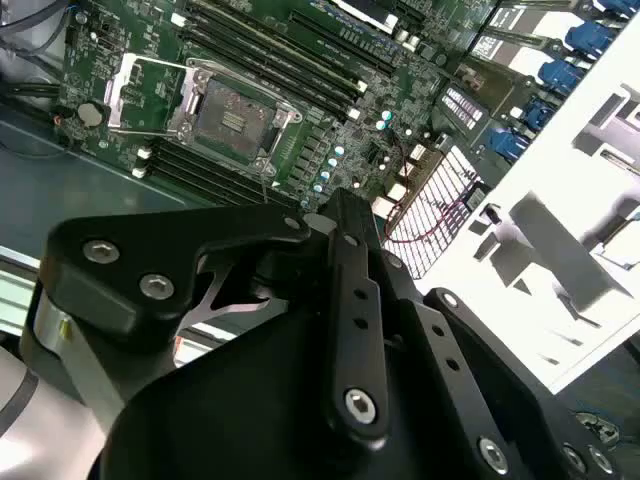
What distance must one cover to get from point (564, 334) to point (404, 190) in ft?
1.040

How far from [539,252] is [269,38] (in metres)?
0.294

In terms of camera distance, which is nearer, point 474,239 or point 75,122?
point 474,239

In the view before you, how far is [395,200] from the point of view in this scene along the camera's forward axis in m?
0.345

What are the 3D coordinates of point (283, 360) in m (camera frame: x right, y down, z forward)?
(-0.007, 0.024, 0.075)

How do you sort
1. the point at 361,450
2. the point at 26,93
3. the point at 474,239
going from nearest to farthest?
the point at 361,450 < the point at 474,239 < the point at 26,93

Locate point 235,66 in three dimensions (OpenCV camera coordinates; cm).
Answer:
(-6.7, -13.7, 31.7)

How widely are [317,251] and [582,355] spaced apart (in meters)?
0.536

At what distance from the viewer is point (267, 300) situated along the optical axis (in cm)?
11.1

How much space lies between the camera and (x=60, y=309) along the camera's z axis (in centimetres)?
7.4

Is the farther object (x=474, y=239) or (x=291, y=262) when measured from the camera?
(x=474, y=239)

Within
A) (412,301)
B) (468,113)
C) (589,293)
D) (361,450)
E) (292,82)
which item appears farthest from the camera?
(292,82)

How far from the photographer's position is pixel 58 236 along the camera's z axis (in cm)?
7.4

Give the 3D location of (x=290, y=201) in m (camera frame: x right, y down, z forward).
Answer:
(-0.027, -0.034, 0.379)

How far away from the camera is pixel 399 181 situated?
341 millimetres

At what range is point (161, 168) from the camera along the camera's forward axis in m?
0.364

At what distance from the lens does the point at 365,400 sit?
0.218 ft

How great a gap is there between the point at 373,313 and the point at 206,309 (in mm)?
42

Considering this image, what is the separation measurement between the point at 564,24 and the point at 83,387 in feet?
1.218

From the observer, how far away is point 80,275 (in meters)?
0.069

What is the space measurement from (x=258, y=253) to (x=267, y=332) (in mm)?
30

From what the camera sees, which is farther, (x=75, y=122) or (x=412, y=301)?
(x=75, y=122)

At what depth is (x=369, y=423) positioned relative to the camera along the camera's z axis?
2.46 inches
